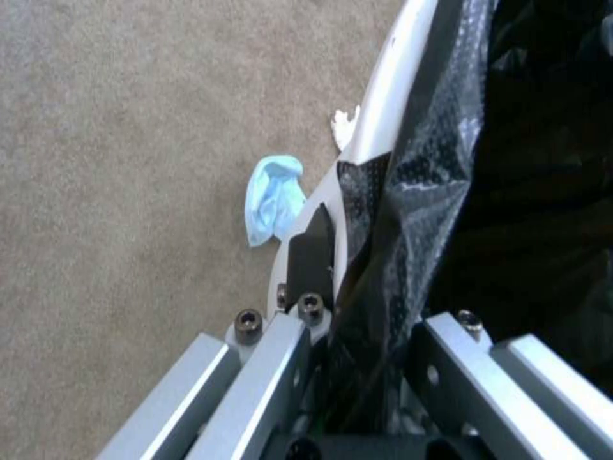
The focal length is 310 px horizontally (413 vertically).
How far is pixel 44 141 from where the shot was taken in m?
0.336

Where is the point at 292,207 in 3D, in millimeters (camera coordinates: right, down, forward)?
(-20, -23, 458)

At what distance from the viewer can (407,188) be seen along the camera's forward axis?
0.084m

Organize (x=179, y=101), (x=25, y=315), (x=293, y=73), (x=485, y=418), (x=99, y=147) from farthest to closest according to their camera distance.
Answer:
(x=293, y=73) → (x=179, y=101) → (x=99, y=147) → (x=25, y=315) → (x=485, y=418)

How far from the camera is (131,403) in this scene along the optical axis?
1.024 feet

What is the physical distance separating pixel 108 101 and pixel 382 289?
1.367ft

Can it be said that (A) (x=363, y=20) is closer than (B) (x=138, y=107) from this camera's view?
No

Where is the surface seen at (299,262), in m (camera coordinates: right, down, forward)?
(-0.002, 0.009, 0.116)

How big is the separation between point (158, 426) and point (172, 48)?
472mm

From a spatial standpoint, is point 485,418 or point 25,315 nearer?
point 485,418

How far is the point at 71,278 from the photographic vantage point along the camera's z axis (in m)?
0.315

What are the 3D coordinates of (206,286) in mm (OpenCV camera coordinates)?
(-120, 53, 379)

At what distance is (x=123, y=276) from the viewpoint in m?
0.339

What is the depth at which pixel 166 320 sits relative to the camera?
13.69 inches

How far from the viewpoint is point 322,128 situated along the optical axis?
0.550 metres

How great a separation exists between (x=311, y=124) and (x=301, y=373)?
483 mm

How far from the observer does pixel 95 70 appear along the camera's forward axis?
38.3 centimetres

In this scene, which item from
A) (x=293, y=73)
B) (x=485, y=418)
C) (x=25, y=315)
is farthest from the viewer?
(x=293, y=73)

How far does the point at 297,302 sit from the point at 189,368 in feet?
0.131

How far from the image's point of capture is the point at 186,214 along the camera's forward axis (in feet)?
1.284

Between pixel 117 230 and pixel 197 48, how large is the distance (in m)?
0.242

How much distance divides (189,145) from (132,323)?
18.4cm

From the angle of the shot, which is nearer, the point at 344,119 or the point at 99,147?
the point at 99,147
